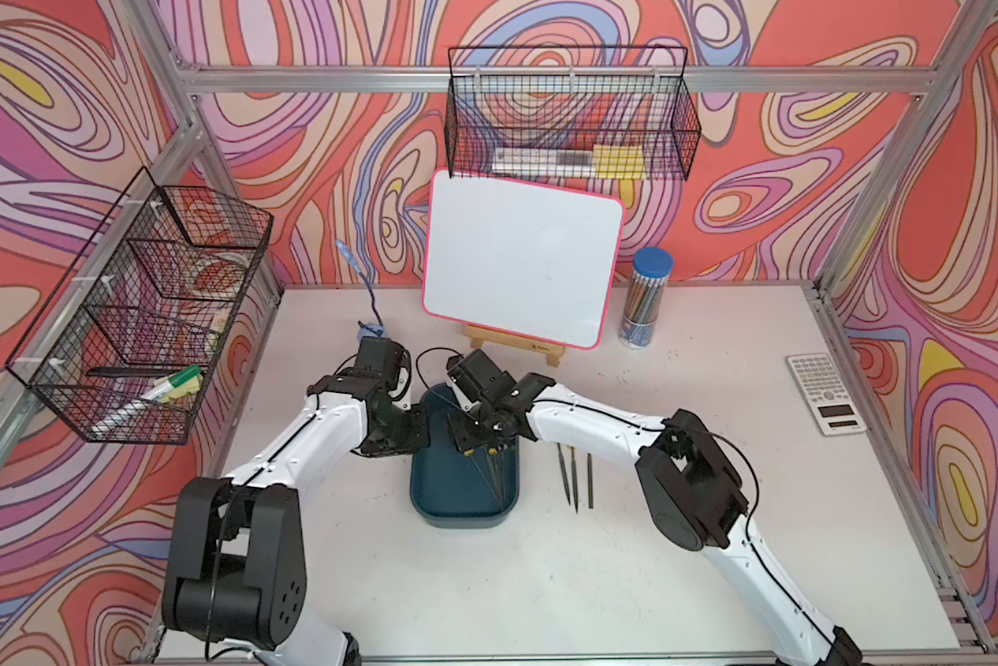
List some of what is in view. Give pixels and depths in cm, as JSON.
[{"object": "yellow box in basket", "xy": [608, 167], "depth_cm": 84.4}, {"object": "white board with pink frame", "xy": [547, 271], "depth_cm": 102.0}]
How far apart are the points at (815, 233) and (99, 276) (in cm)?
121.8
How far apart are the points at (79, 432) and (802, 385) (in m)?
1.097
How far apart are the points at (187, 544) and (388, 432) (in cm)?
31.9
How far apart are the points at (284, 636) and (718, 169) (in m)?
0.976
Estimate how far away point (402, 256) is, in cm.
120.6
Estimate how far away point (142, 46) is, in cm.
84.3
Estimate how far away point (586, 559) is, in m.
0.877
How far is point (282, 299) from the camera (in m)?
1.224
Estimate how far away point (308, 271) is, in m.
1.230
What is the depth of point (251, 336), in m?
1.182
